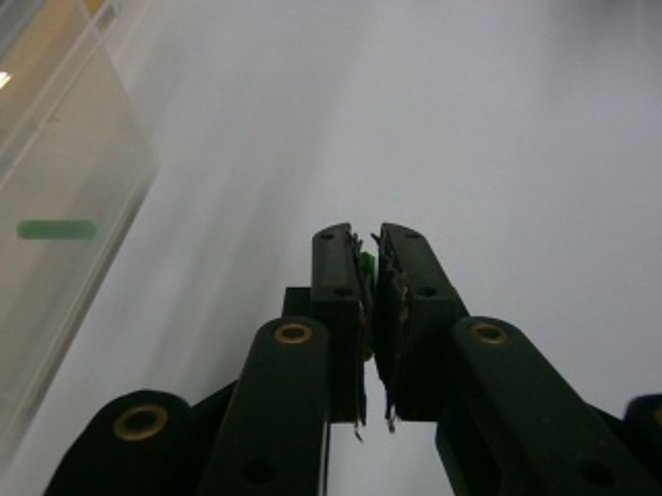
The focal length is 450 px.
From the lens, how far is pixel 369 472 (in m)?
0.151

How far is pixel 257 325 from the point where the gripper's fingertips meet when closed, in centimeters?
6.9

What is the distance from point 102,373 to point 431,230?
0.452ft

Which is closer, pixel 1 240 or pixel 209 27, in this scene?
pixel 1 240

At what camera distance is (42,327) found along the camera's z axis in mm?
166

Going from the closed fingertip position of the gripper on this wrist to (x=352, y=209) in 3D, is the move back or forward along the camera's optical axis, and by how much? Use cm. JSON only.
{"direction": "forward", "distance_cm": 7.7}

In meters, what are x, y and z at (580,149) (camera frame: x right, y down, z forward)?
(0.114, -0.045, 0.207)

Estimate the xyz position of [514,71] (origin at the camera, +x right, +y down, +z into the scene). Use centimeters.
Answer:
(9.1, -8.8, 22.4)

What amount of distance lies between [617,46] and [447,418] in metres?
0.241

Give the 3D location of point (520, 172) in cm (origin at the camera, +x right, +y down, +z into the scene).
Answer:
(8.4, -3.4, 20.1)

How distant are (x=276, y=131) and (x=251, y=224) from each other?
48 mm

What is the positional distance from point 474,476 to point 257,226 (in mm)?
137

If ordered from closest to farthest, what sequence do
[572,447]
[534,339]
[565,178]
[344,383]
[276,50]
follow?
1. [572,447]
2. [344,383]
3. [534,339]
4. [565,178]
5. [276,50]

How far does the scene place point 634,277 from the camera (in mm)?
183

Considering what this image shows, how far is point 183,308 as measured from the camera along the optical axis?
0.171 m

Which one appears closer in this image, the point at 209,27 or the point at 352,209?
the point at 352,209

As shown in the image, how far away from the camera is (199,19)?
0.232m

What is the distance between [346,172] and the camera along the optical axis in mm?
198

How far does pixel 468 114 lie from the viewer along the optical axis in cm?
21.3

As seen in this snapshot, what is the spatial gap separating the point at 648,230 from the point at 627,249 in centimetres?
1.4

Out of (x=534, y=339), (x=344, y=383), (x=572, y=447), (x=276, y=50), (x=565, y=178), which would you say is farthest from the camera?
(x=276, y=50)

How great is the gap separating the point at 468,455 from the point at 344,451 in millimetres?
94

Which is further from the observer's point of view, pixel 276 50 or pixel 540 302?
pixel 276 50

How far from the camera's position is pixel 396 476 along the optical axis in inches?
5.94

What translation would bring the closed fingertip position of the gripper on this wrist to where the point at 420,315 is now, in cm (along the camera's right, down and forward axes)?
(0.8, 0.4, -3.5)

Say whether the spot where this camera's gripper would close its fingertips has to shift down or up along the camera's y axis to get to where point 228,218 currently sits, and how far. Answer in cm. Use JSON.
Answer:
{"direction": "up", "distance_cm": 2.0}

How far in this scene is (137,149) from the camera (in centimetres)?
19.9
